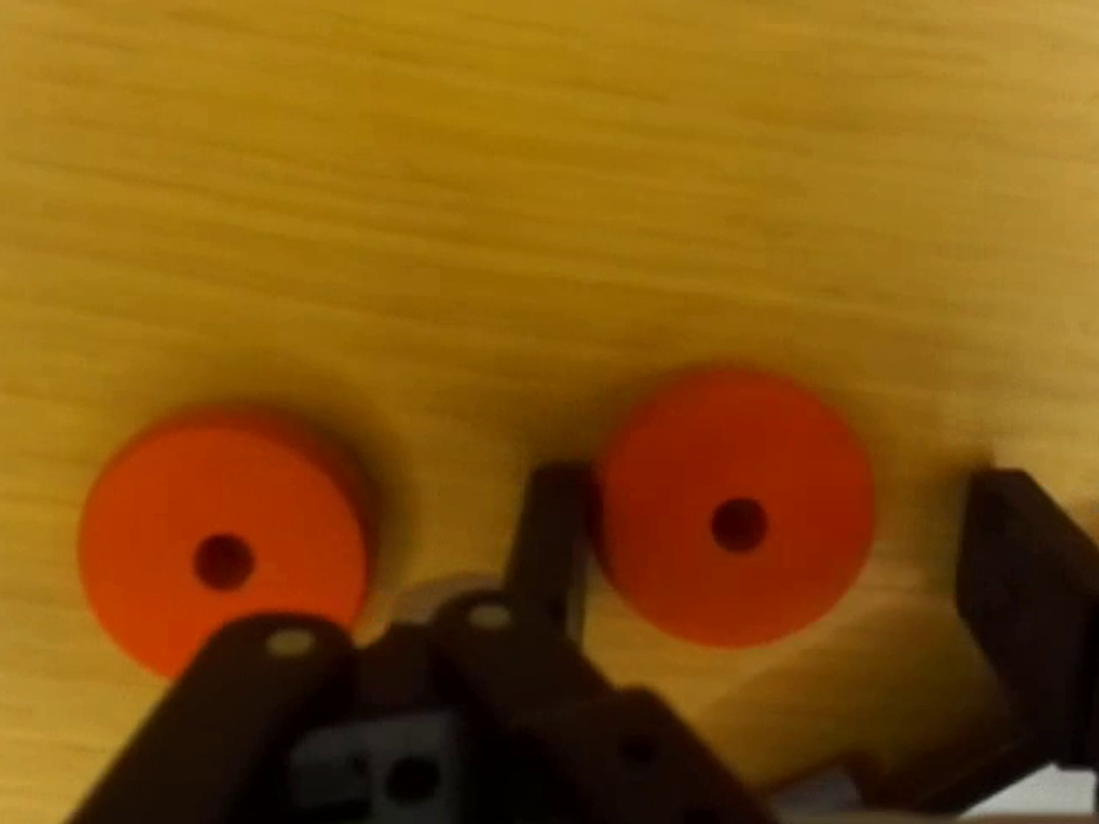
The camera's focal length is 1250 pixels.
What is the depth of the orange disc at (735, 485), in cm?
15.8
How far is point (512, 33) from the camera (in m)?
0.151
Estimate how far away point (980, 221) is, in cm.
16.0
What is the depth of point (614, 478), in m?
0.151
